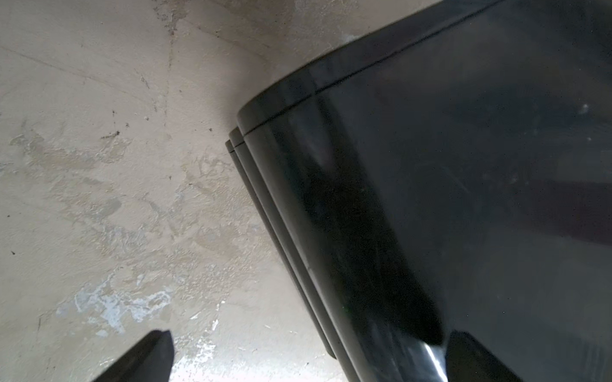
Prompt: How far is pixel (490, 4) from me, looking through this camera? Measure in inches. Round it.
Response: 4 in

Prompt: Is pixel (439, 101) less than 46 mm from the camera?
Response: no

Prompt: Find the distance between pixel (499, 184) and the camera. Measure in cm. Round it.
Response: 11 cm

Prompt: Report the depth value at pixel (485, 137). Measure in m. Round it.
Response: 0.11 m

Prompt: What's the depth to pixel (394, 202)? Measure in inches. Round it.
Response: 4 in

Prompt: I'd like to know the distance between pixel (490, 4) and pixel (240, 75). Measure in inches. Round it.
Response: 8 in

